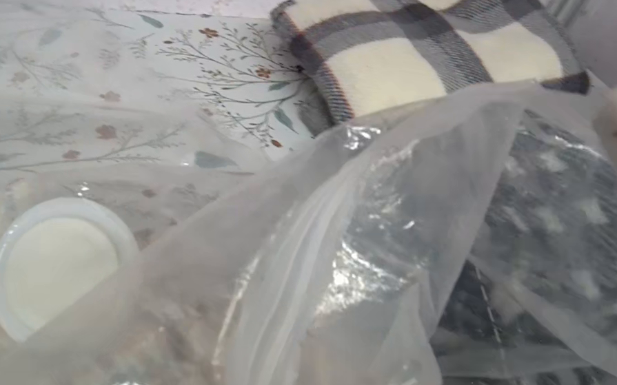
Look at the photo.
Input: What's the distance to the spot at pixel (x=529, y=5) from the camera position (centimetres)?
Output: 47 centimeters.
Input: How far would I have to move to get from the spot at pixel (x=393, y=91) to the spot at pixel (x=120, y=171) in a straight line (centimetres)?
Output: 20 centimeters.
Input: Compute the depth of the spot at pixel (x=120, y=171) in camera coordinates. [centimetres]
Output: 30 centimeters.
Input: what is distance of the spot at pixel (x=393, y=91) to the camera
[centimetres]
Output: 36 centimeters.
